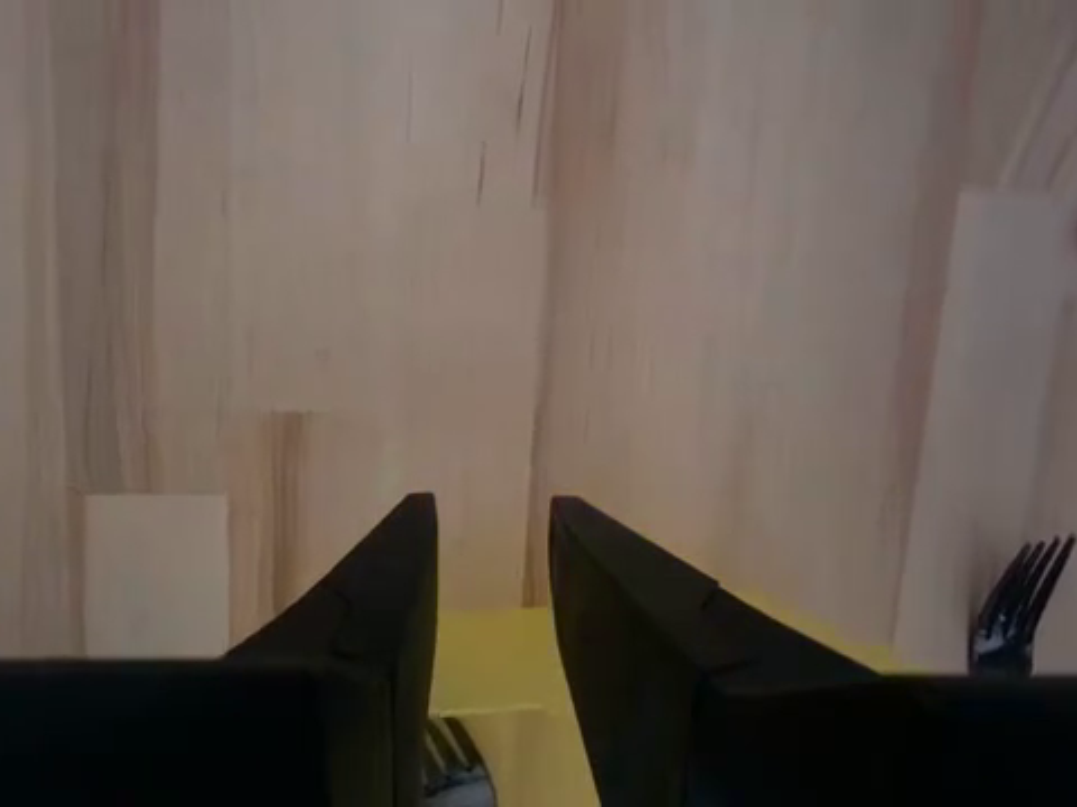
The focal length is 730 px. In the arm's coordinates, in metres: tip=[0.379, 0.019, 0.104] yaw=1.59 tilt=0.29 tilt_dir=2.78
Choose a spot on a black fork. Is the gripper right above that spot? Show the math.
Black fork: at (1006, 626)
Where the gripper would land: (437, 444)
Error right in the picture ≈ 0.210 m
Error up in the picture ≈ -0.072 m
Picture right, in the arm's axes = (cos(yaw), sin(yaw)) = (cos(1.59), sin(1.59)) = (-0.019, 1.000)
Picture up, in the arm's axes = (-sin(yaw), cos(yaw)) = (-1.000, -0.019)
Move = error right × picture right + error up × picture up = 0.210 × (-0.019, 1.000) + (-0.072) × (-1.000, -0.019) = (0.068, 0.211) m
Target = tip + move = (0.379, 0.019) + (0.068, 0.211) = (0.447, 0.230) m
Length of the move = √(0.068² + 0.211²) = 0.222 m
Lined up (within 0.02 m)? 0.222 ≥ 0.02, so no
